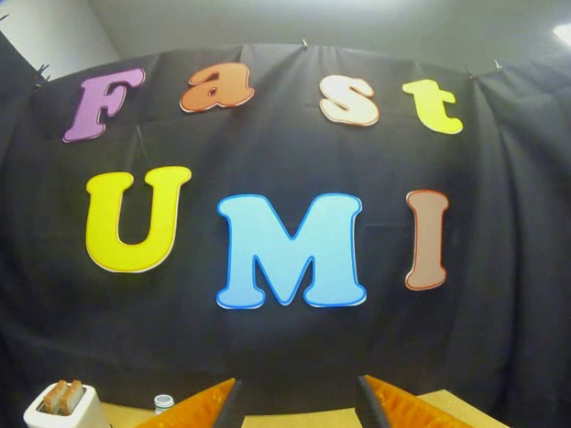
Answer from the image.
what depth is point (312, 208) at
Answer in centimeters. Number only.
69.0
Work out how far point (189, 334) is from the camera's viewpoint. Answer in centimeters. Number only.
62.5
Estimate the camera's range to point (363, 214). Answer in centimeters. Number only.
70.5
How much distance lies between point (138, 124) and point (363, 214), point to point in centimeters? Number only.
64.6
